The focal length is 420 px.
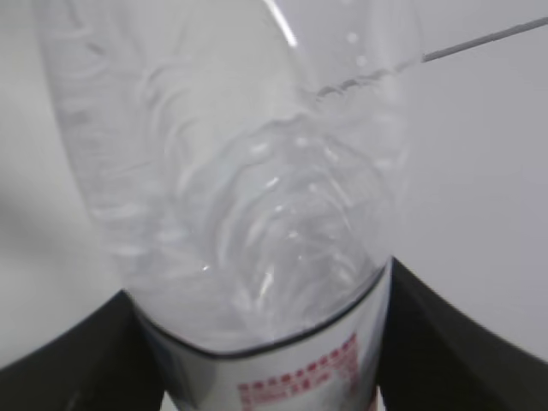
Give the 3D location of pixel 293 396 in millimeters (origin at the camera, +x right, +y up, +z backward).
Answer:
(3, -38, -79)

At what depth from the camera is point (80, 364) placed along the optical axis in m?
0.068

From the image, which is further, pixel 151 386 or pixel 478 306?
pixel 478 306

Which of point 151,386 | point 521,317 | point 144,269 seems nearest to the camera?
point 151,386

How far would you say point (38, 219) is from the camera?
8.50 inches

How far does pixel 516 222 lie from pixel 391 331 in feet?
0.956

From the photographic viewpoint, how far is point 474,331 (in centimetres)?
7.8

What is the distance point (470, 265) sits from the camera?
34.1cm

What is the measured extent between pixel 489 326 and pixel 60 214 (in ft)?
1.012

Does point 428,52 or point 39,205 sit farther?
point 428,52

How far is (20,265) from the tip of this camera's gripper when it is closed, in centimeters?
14.6

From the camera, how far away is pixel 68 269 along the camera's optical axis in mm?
225

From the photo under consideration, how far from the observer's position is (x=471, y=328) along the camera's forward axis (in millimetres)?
79

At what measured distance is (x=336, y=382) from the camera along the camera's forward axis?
8.3 cm

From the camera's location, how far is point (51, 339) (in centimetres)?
20.9

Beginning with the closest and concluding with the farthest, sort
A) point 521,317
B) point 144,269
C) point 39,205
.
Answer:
point 39,205
point 144,269
point 521,317

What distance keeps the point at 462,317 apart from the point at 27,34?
10.12 inches

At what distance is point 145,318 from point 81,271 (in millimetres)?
167

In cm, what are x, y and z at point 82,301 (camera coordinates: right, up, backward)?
(-10.4, -6.0, -22.8)

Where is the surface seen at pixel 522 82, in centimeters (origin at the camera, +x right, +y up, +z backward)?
(20.2, 8.8, -34.8)

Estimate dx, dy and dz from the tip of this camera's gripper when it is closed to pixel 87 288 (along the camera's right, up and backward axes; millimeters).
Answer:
(-102, -29, -111)

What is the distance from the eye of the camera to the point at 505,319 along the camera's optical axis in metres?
0.319

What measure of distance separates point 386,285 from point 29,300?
181mm

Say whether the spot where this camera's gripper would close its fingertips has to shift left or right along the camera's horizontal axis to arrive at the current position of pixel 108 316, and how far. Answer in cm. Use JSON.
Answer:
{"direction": "left", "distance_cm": 3.2}

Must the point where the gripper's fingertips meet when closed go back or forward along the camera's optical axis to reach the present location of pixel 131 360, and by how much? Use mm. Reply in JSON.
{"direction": "back", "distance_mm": 44}

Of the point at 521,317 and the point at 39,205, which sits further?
the point at 521,317
